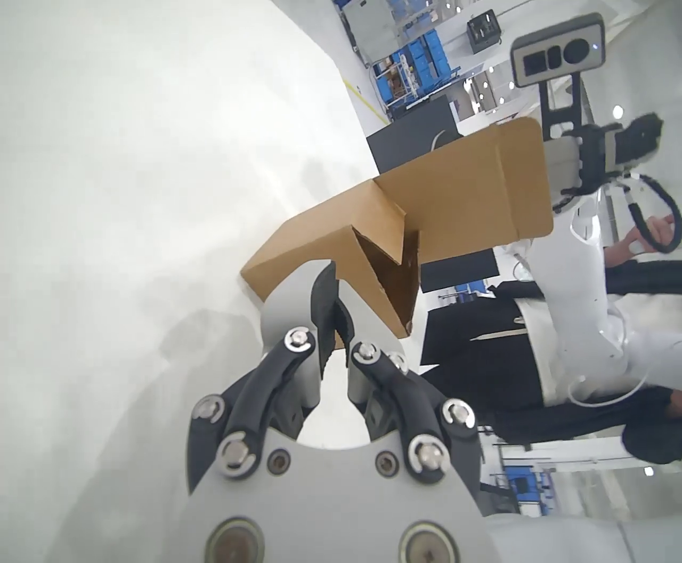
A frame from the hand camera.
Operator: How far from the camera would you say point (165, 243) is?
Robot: about 134 mm
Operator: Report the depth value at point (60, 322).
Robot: about 90 mm
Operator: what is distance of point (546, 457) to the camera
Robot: about 3698 mm
